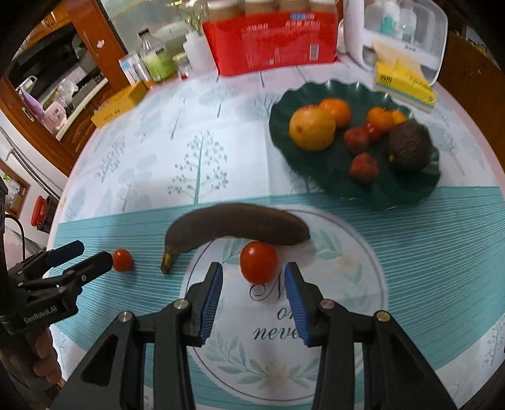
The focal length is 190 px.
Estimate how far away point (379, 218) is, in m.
0.172
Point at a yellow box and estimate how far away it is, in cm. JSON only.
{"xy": [118, 104], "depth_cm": 37.0}
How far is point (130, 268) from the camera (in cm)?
19.8
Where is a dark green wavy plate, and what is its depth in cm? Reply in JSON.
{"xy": [315, 86], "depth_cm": 24.6}
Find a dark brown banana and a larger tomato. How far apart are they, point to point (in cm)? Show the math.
Dark brown banana: pixel (237, 225), depth ≈ 16.7 cm
Larger tomato: pixel (259, 262), depth ≈ 15.3 cm
Offset across the image ≈ 3.5 cm
Depth offset = 16.7 - 15.3 = 1.4 cm
Total distance = √(offset across the image² + depth offset²) = √(3.5² + 1.4²) = 3.8 cm
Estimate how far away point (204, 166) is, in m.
0.240
